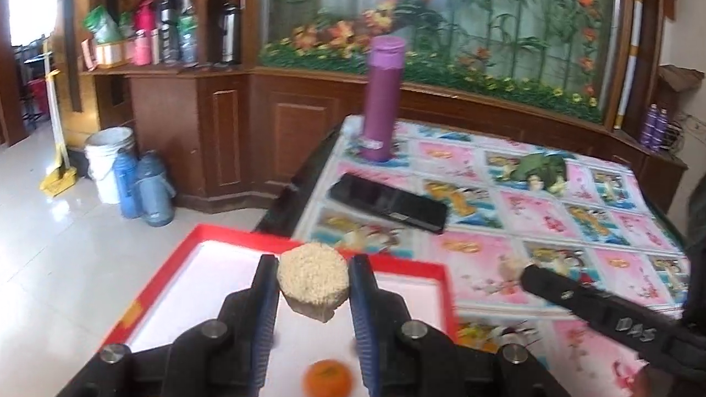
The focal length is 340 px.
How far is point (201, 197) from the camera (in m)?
1.674
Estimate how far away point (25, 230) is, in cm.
139.9
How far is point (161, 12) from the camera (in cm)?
152.6
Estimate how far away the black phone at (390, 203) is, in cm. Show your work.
True size ≈ 16.9 cm
Endpoints: (333, 185), (445, 220)
Size in the image = √((445 − 333)² + (220 − 185)²) = 117 px
Distance from the camera = focal length × true size ÷ size in the image = 340 × 16.9 ÷ 117 = 49.1 cm
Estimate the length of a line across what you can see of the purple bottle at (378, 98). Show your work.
True size ≈ 5.9 cm
Endpoints: (365, 97), (399, 100)
Size in the image = √((399 − 365)² + (100 − 97)²) = 34 px
